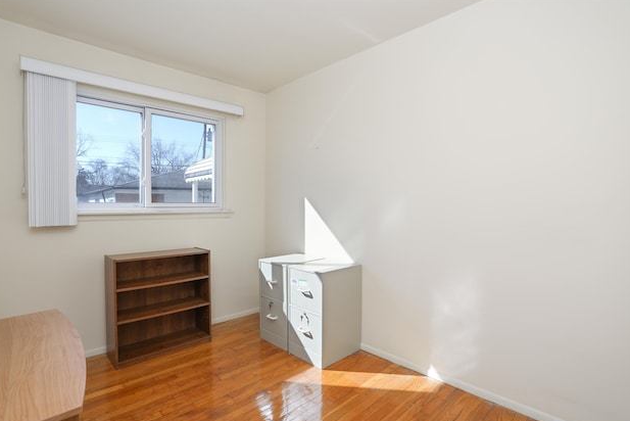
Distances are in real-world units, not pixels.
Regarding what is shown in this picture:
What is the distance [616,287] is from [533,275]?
362 mm

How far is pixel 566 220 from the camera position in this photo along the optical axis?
6.02 feet

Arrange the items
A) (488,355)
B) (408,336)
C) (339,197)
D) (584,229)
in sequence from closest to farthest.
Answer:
(584,229) → (488,355) → (408,336) → (339,197)

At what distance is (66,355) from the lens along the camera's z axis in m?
1.34

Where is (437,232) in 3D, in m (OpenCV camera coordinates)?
(0.88, 0.16, 2.37)

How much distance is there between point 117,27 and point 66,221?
4.97 ft

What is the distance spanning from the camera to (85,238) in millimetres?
2698

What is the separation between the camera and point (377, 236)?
274 cm

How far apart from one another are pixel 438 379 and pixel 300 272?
4.19ft

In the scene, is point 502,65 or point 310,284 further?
point 310,284

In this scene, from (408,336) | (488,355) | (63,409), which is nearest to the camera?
(63,409)

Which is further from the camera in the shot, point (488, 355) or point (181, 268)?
point (181, 268)

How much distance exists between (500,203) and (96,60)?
3.26m

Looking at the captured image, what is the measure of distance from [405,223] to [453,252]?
0.42m

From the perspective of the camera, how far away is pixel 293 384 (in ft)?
7.55

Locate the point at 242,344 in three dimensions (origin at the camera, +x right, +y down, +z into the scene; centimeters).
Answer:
(-65, 121, 295)

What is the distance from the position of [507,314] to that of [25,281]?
11.1 feet

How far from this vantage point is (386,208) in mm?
2673

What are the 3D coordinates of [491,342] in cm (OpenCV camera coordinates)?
(113, 85, 211)

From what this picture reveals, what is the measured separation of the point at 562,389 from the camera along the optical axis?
1.85 m

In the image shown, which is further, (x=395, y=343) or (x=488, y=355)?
(x=395, y=343)

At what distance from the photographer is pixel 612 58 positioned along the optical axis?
5.56 ft

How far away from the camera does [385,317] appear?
269 centimetres
